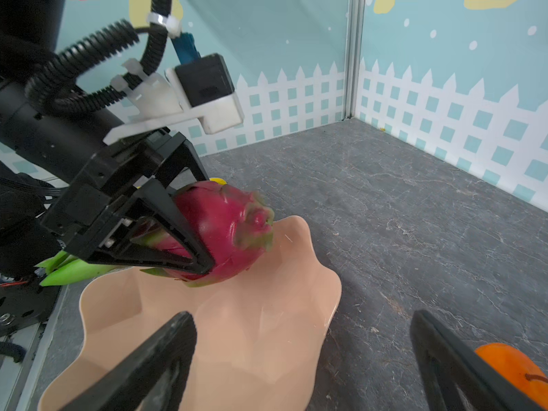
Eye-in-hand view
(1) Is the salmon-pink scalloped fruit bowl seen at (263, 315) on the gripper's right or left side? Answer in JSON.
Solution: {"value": "left"}
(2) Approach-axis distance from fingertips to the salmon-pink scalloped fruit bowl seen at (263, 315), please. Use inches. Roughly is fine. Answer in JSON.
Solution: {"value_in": 5}
